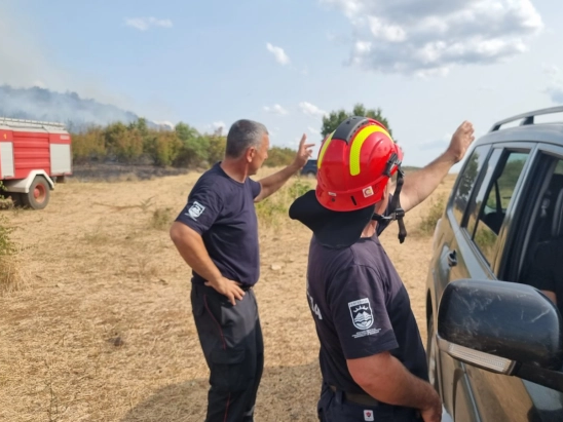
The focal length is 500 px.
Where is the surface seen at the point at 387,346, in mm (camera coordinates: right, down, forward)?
(310, 395, 1452)

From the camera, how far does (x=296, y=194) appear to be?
37.7 ft

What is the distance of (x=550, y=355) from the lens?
3.46 feet

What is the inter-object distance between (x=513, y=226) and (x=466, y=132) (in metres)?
0.71

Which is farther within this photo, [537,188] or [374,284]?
[537,188]

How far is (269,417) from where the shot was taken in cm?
342

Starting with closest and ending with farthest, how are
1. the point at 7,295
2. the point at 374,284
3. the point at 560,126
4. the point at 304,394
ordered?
1. the point at 374,284
2. the point at 560,126
3. the point at 304,394
4. the point at 7,295

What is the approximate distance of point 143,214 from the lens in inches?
484

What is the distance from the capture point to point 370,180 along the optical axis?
1.61 meters

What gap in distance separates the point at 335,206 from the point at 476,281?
0.57 metres

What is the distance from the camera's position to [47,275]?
22.5 feet

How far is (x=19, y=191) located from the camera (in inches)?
519

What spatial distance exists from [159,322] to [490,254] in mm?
3917

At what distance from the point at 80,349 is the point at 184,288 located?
77.4 inches

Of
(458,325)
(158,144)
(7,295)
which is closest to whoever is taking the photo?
(458,325)

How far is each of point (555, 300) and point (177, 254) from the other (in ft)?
22.8

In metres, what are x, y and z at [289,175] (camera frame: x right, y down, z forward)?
(0.06, -0.28, 3.84)

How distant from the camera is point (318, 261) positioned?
5.23 ft

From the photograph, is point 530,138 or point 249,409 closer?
point 530,138

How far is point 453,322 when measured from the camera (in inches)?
45.2

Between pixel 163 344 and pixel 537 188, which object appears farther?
pixel 163 344

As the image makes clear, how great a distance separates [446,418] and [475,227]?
3.48 ft

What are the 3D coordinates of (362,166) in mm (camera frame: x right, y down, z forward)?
(259, -142, 1603)
